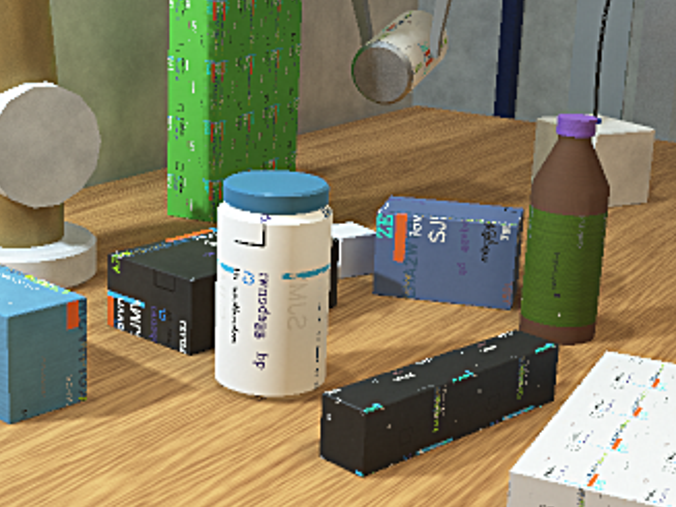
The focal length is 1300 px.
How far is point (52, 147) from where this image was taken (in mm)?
1072

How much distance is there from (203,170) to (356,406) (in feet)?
1.95

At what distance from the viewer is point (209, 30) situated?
129.0 cm

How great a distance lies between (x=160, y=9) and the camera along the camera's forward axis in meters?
1.54

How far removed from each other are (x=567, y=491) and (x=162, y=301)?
37.0 centimetres

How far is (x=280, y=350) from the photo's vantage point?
88.0cm

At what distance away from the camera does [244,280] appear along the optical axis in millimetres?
870

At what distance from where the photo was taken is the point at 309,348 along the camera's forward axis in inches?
35.06

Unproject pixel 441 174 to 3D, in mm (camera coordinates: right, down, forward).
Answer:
(127, -97, 1610)

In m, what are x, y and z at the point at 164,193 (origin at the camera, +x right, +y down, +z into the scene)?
(-0.195, -0.067, 1.454)

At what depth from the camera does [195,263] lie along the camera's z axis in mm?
993

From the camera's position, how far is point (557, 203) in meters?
1.01
